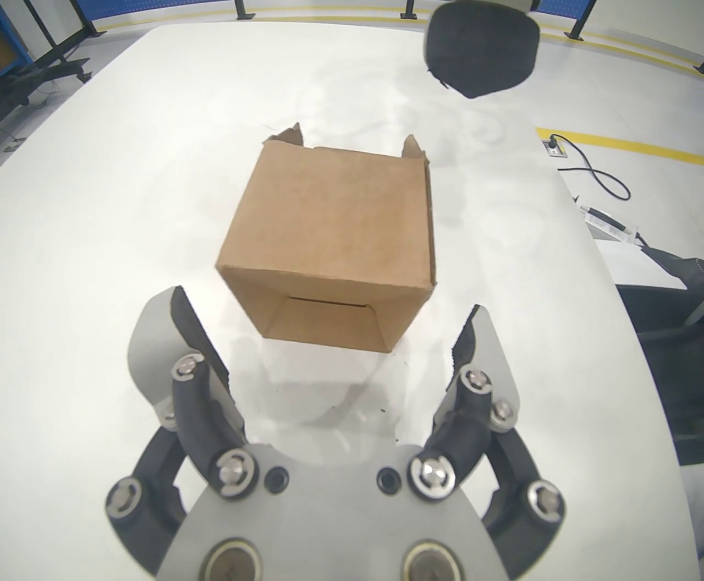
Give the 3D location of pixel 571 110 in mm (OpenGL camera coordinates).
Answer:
(1374, 1077, -1408)

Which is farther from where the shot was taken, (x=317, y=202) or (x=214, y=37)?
(x=214, y=37)

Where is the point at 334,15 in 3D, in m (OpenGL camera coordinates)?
(-0.018, 2.366, -2.074)

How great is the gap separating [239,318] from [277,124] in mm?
228

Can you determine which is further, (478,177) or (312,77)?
(312,77)

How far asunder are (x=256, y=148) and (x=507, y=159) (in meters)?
0.257

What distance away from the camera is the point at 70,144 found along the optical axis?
26.1 cm

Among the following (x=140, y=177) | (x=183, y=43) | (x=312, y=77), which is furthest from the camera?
(x=183, y=43)

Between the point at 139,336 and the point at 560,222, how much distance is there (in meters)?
0.308

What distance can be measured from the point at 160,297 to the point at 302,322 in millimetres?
63

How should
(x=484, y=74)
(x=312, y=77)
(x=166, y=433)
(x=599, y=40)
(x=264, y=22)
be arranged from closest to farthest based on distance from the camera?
(x=166, y=433) → (x=484, y=74) → (x=312, y=77) → (x=264, y=22) → (x=599, y=40)

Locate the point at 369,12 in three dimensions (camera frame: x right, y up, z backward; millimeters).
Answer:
(286, 2402, -2077)

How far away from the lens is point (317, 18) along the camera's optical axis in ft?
6.726

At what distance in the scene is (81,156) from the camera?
0.823 ft

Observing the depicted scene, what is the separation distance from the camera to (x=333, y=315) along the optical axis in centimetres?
12.3

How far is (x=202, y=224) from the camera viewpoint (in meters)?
0.209

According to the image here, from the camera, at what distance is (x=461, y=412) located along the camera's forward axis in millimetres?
73

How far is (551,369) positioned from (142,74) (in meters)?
0.570

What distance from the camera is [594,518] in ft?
0.395

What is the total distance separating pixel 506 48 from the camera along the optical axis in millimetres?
122

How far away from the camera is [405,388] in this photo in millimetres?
153

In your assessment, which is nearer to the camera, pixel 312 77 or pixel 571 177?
pixel 312 77

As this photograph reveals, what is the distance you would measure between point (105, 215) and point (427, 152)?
301 mm
